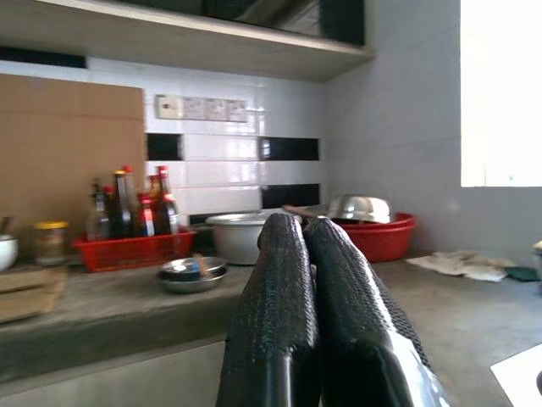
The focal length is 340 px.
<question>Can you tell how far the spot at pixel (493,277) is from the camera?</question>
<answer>723 mm from the camera.</answer>
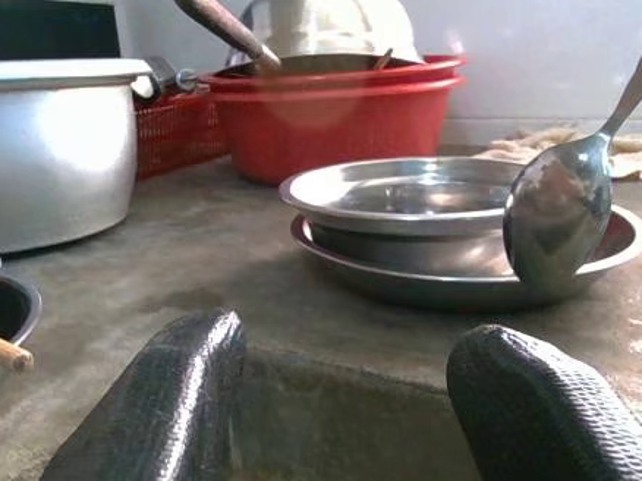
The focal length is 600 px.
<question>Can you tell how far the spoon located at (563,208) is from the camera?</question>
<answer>225 mm from the camera.</answer>
